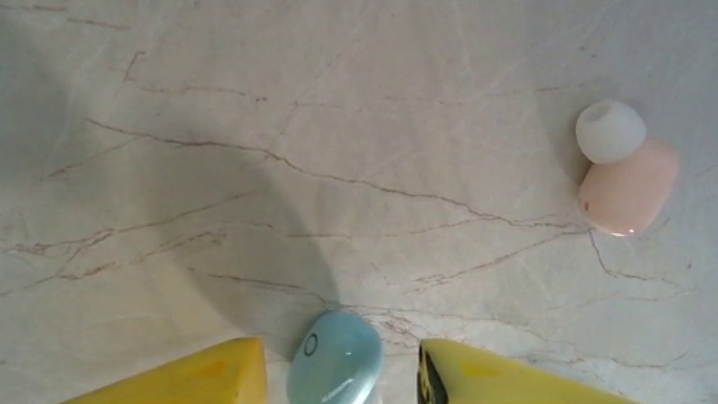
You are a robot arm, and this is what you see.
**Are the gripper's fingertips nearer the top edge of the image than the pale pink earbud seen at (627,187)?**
No.

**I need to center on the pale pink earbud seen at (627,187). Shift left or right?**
Right, as far as I can tell.

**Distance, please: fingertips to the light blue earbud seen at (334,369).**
My estimate: 0.7 cm.

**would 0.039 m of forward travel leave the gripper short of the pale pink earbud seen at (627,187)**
No

